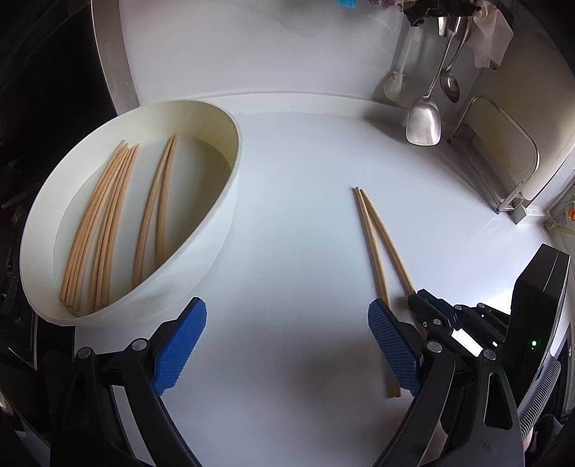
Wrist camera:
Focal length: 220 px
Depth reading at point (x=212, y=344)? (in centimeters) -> 16.3 cm
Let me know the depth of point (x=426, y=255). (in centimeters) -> 22.3 cm
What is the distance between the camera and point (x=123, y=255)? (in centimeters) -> 16.8 cm
